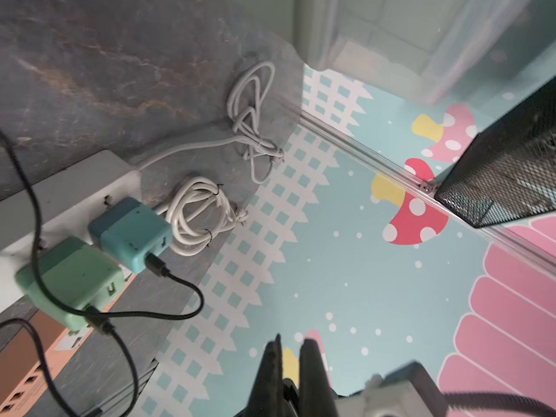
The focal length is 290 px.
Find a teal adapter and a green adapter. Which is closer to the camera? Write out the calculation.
Teal adapter: pixel (131, 232), depth ≈ 21.7 cm
Green adapter: pixel (83, 277), depth ≈ 18.5 cm
Comparison: 18.5 < 21.7
Closer: green adapter
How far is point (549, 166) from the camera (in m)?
0.296
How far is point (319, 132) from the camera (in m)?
0.859
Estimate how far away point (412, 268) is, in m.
0.779
